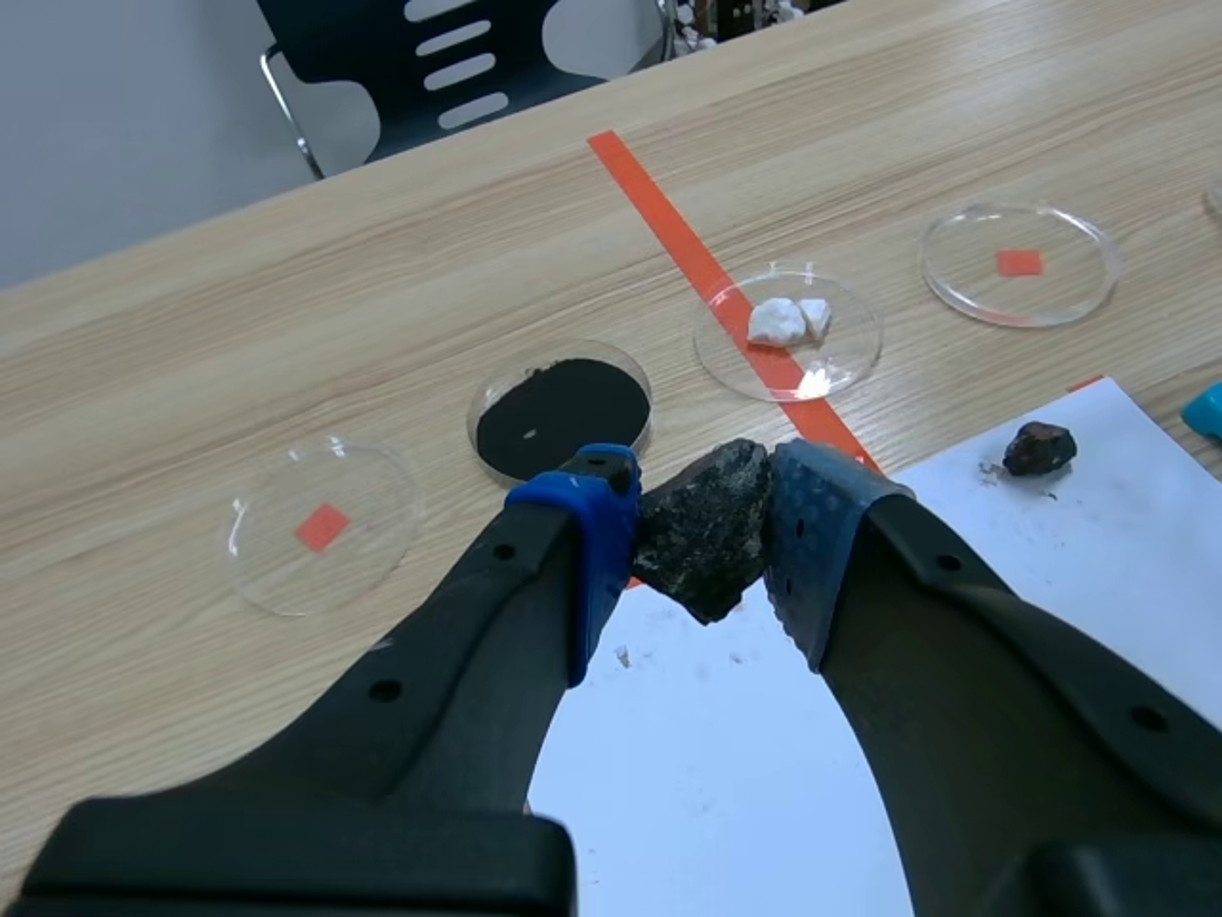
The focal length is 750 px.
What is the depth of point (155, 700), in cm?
29.7
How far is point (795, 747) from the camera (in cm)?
25.7
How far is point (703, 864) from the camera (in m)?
0.239
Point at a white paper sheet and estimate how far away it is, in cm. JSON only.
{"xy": [707, 778], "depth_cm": 25.4}
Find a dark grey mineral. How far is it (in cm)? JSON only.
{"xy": [701, 553], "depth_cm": 12.9}
